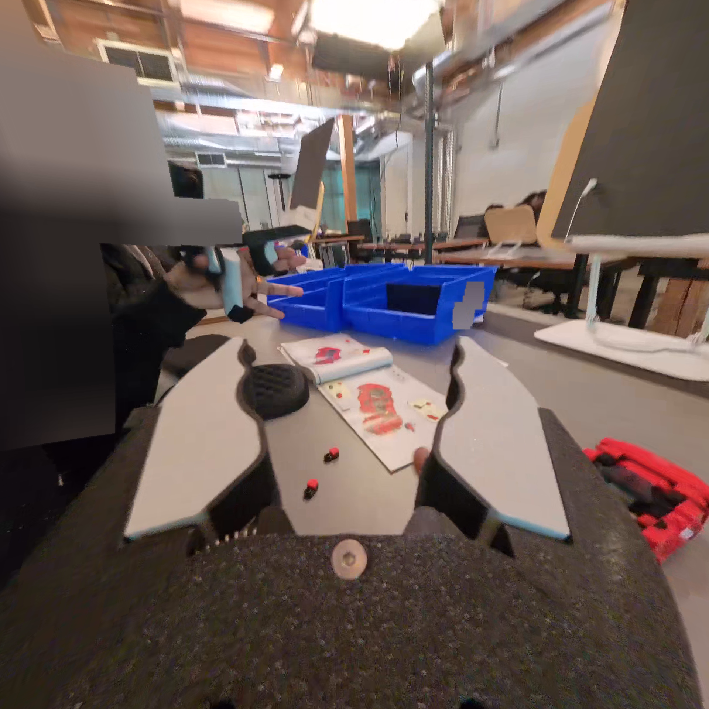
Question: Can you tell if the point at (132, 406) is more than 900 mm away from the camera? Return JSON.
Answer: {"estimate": false}

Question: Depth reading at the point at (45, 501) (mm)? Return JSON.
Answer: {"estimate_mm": 262}

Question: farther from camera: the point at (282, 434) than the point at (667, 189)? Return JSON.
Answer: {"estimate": false}

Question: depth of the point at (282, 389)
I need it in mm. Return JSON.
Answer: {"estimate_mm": 370}

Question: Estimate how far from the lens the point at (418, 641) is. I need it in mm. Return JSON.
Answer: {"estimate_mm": 42}

